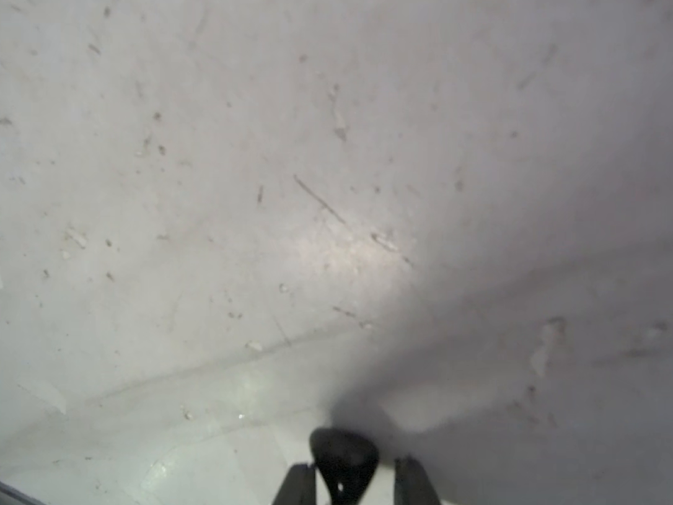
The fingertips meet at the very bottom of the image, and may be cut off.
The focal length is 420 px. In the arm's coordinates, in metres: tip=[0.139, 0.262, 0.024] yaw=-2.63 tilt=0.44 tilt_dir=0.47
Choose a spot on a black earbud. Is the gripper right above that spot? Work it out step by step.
Black earbud: pixel (346, 477)
Where the gripper would land: (350, 472)
Gap right in the image ≈ 0.000 m
Gap up in the image ≈ -0.001 m
Image right, in the arm's axes = (cos(yaw), sin(yaw)) = (cos(-2.63), sin(-2.63)) = (-0.872, -0.490)
Image up, in the arm's axes = (-sin(yaw), cos(yaw)) = (0.490, -0.872)
Move = gap right * image right + gap up * image up = 0.000 * (-0.872, -0.490) + (-0.001) * (0.490, -0.872) = (0.000, 0.001) m
Goal = tip + move = (0.139, 0.262) + (0.000, 0.001) = (0.139, 0.263) m
Distance to move = sqrt(0.000^2 + 0.001^2) = 0.001 m
Lined up (within 0.02 m)? 0.001 < 0.02, so yes
